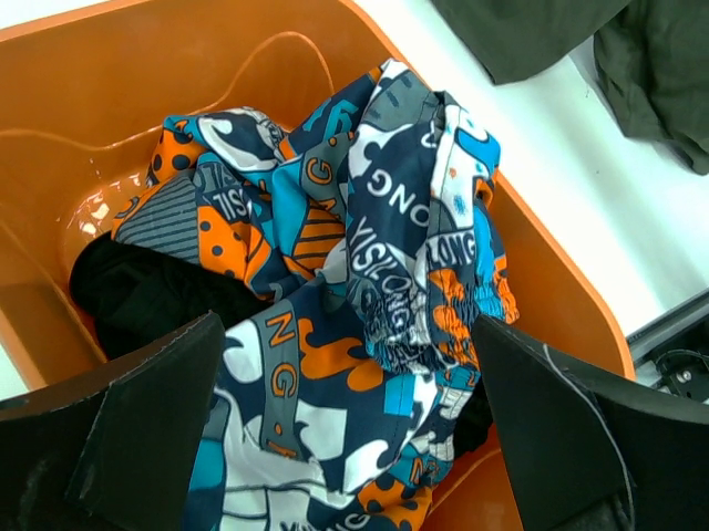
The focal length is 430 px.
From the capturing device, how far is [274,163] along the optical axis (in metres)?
0.32

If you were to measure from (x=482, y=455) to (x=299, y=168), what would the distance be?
0.25 m

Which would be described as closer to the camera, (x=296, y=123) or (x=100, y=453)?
(x=100, y=453)

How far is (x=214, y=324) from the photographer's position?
13.9 cm

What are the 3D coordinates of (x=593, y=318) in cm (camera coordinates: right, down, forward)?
(14.9, 3.1, 27.0)

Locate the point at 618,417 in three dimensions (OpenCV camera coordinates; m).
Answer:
(0.043, 0.024, 0.070)

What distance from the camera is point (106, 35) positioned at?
0.25 meters

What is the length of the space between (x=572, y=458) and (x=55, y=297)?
0.32m

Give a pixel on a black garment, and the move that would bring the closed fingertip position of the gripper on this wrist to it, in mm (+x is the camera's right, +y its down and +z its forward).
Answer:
(134,300), offset (-139, 0, 124)

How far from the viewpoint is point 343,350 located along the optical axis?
0.908ft

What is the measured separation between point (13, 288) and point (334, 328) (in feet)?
0.58

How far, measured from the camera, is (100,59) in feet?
0.86

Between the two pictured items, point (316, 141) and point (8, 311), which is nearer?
point (8, 311)

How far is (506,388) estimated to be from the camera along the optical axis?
0.395 feet

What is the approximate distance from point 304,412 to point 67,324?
0.531ft

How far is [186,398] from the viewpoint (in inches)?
4.56

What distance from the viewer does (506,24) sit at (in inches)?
22.29
